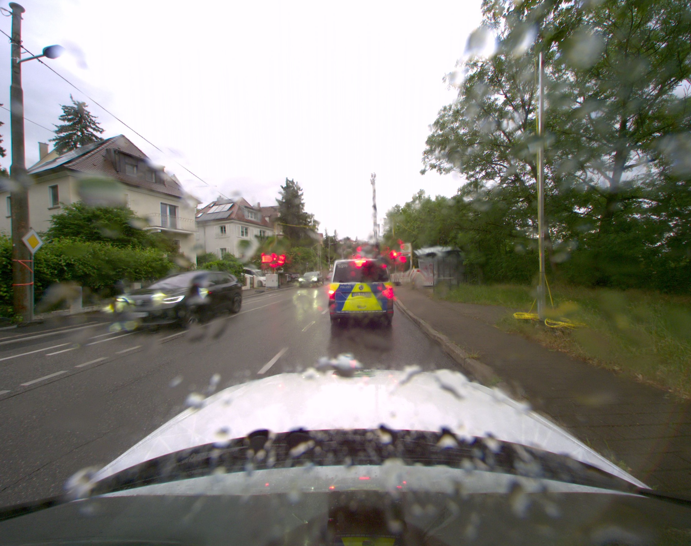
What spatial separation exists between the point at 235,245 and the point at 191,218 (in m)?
10.7

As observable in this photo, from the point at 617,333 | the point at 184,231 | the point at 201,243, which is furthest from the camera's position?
the point at 201,243

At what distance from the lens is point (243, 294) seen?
1057 cm

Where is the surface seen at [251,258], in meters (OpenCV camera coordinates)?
(-12.50, -1.68, 32.81)

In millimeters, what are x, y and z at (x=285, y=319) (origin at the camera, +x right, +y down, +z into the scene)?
(-2176, 1600, 8684)

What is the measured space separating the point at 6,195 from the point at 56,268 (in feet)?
62.8

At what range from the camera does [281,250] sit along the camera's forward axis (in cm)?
2882

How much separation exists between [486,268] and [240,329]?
16.4 meters

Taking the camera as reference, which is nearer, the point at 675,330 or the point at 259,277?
the point at 675,330

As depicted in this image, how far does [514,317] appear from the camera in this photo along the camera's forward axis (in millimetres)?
5538

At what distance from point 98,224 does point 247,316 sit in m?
10.8

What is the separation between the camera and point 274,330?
7.05 m

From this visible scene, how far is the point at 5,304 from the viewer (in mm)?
7922

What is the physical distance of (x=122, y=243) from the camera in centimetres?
1412

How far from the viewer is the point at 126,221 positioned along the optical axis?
14.4 m

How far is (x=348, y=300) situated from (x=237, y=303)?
5440 millimetres

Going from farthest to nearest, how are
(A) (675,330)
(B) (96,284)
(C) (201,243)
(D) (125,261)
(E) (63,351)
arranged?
(C) (201,243)
(D) (125,261)
(B) (96,284)
(E) (63,351)
(A) (675,330)

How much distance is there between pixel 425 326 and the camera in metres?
6.74

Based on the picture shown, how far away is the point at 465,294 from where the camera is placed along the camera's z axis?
11.9m

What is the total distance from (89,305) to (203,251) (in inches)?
1001

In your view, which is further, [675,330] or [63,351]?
[63,351]

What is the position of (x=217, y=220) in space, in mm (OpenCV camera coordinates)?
(-17829, -6720, 34659)

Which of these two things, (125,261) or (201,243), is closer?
(125,261)
